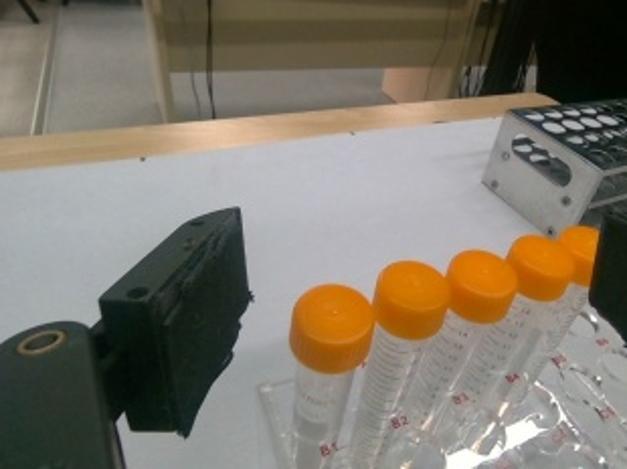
width across the orange cap seen at (334,312): 20 millimetres.
